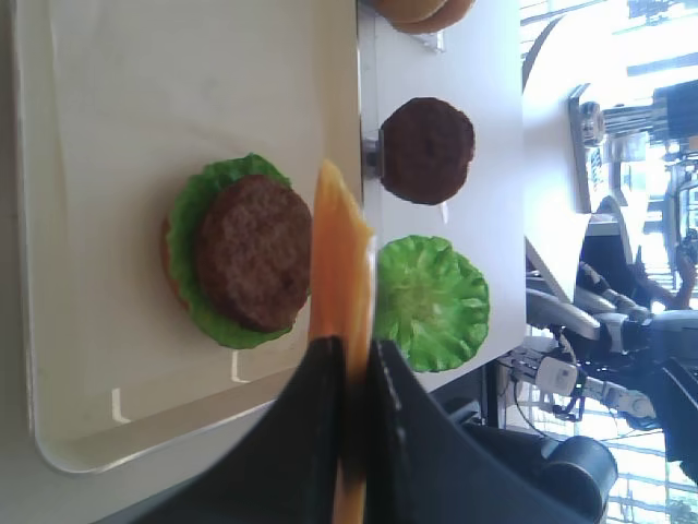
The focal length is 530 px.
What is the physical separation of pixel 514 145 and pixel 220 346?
0.578 m

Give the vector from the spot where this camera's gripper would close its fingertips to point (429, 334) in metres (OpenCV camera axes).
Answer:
(0.067, 0.055, 0.340)

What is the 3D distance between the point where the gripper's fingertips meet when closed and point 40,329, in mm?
203

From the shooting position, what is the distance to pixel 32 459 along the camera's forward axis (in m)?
0.251

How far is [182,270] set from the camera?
29.3 cm

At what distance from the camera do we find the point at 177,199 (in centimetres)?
29.4

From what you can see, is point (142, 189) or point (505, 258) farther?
point (505, 258)

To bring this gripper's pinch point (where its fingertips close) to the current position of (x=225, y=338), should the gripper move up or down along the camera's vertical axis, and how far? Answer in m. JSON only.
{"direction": "down", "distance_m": 0.030}

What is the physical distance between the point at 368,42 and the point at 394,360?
0.423m

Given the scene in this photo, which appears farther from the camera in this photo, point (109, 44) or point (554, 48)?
point (554, 48)

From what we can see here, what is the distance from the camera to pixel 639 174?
6.494 ft

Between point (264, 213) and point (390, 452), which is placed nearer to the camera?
point (390, 452)

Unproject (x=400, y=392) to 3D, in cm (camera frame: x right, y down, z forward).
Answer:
(0.9, 2.6, 9.1)

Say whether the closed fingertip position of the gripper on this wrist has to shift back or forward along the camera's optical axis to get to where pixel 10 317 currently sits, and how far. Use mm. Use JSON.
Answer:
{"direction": "forward", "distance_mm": 122}

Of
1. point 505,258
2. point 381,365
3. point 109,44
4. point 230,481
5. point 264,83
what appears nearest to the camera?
point 230,481

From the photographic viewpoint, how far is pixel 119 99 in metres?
0.293

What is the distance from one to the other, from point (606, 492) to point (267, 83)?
1.590 ft

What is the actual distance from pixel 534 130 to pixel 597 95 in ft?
1.606

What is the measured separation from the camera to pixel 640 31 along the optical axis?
2.989 metres

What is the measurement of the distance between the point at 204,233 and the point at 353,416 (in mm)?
208

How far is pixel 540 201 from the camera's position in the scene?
1099 mm

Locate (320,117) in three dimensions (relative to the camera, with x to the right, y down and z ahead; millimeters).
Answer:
(-24, -96, 423)

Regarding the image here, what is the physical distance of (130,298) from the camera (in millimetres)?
295

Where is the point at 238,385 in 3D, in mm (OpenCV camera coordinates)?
(-74, 97, 354)

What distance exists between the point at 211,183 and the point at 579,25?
1323 mm

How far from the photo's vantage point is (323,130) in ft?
1.397

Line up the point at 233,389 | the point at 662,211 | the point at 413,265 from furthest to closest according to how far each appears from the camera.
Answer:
the point at 662,211 > the point at 413,265 > the point at 233,389
